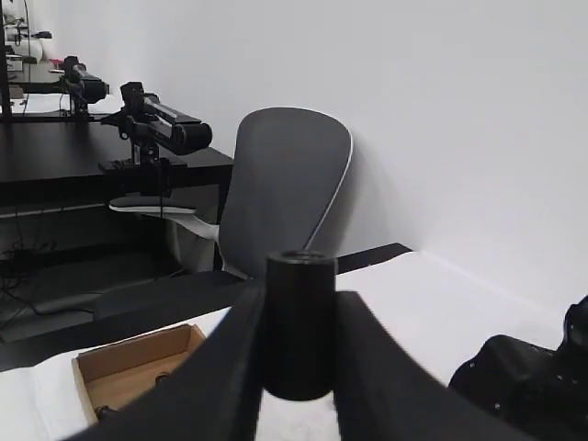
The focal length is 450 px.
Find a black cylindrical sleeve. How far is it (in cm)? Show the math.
Pixel: (301, 335)
Opposite edges: (295, 401), (302, 252)
Size in the image = √((302 − 295)² + (401 − 252)²) = 149 px
Actual size ≈ 3.3 cm
Depth = focal length × actual size ÷ size in the image = 450 × 3.3 ÷ 149 = 10.0 cm
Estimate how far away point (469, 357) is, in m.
0.69
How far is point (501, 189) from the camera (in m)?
0.88
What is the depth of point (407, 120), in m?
1.01
